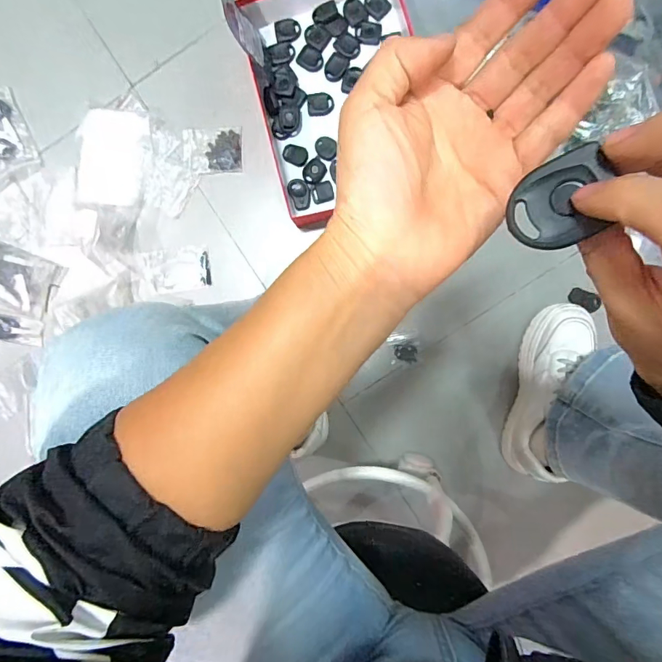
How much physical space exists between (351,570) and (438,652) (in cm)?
8.5

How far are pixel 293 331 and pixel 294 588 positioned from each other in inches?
8.12

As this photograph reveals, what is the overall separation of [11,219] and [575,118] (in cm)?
79.9

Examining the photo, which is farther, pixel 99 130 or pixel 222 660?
pixel 99 130

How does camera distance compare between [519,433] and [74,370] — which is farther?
[519,433]

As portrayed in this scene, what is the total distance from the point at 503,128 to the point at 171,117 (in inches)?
24.47

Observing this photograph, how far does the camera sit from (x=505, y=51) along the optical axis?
174 mm

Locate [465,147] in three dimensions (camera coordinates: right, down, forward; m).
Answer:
(0.060, -0.081, 0.185)

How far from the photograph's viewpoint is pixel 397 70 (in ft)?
0.539

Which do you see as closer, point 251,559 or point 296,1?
point 251,559

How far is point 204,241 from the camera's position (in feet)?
2.193

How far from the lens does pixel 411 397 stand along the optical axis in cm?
66.0

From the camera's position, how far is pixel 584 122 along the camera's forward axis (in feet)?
1.893

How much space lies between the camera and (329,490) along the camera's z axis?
0.664 metres

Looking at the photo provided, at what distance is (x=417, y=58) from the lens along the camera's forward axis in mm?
164

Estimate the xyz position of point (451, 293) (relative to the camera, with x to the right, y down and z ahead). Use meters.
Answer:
(0.180, -0.055, 0.630)

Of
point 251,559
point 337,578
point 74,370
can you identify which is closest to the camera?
point 74,370

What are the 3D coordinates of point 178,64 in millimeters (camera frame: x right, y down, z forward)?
(-234, -410, 649)

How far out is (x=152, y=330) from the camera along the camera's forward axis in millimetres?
229

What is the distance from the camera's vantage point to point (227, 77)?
25.23 inches

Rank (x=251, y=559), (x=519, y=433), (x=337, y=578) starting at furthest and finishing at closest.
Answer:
(x=519, y=433)
(x=337, y=578)
(x=251, y=559)

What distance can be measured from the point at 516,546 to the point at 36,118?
1023mm

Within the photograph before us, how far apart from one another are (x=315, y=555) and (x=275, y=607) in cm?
4.6
